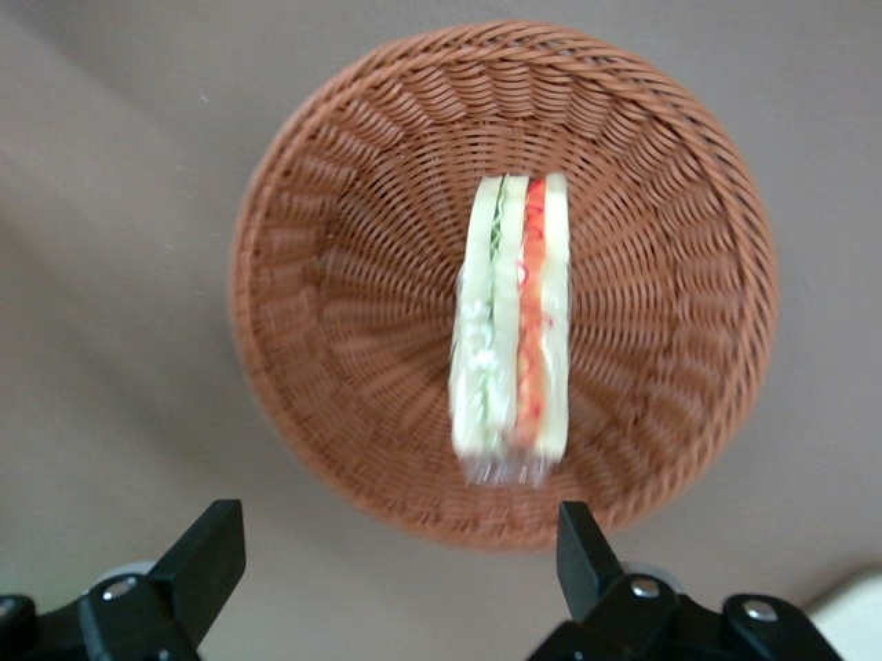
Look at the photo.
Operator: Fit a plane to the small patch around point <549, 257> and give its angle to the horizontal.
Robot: 46°.
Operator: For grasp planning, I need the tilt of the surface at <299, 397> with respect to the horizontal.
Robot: 59°.
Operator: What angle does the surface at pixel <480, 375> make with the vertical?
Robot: 53°.
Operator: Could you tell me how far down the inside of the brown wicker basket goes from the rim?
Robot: 4.5 cm.
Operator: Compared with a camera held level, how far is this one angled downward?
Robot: 71°.
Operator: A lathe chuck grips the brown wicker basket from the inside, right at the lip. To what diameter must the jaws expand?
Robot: 27.4 cm.
